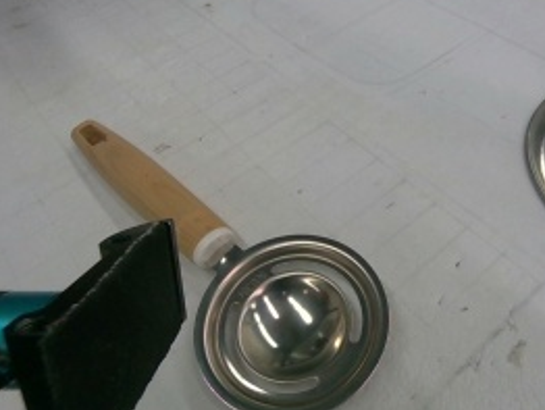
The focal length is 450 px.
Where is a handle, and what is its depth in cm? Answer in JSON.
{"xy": [146, 186], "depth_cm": 20.4}
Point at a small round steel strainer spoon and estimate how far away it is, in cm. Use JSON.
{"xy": [292, 321], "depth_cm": 17.1}
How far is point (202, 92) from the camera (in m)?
0.27
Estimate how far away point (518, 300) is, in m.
0.18
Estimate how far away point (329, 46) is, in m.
0.29
